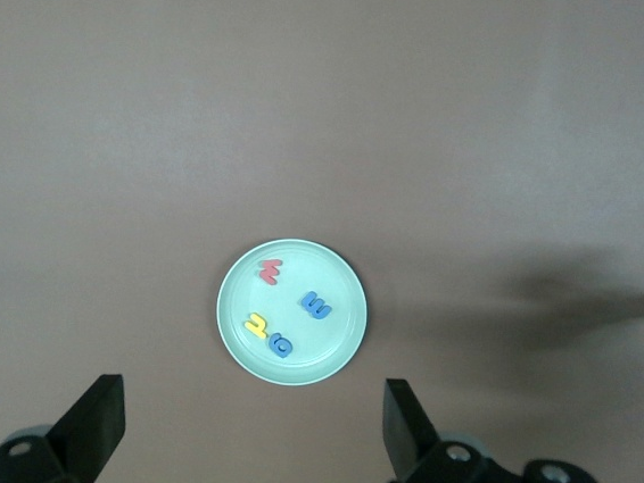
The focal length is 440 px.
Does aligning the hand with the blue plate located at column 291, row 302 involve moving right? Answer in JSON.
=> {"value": true}
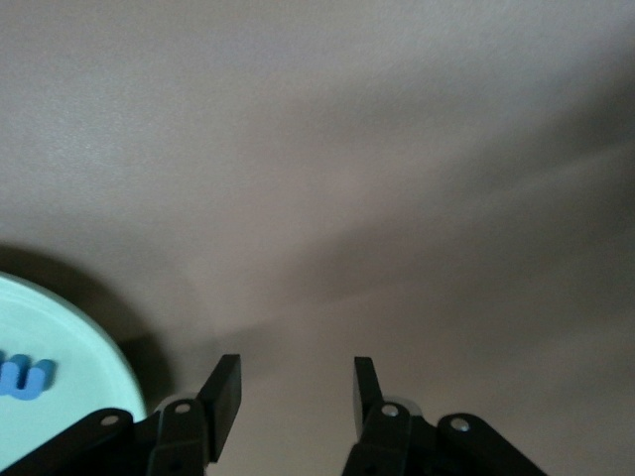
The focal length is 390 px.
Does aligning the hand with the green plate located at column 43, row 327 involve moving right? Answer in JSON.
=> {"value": false}
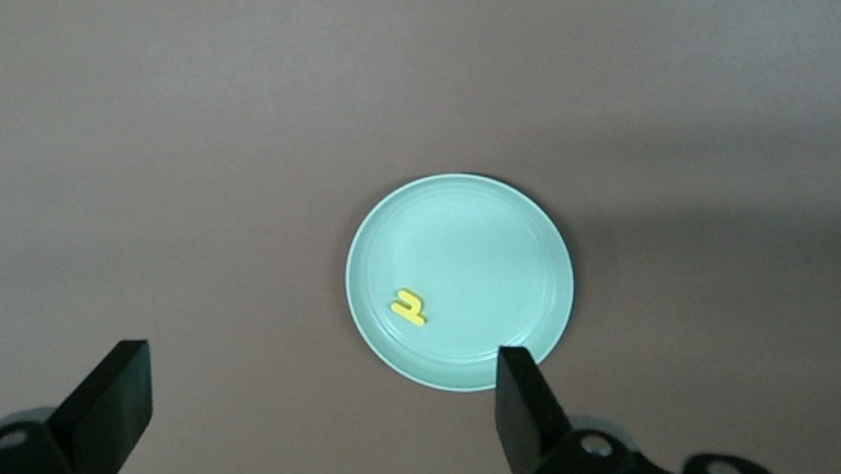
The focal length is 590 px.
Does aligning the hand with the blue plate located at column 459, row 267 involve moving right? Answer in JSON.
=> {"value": true}
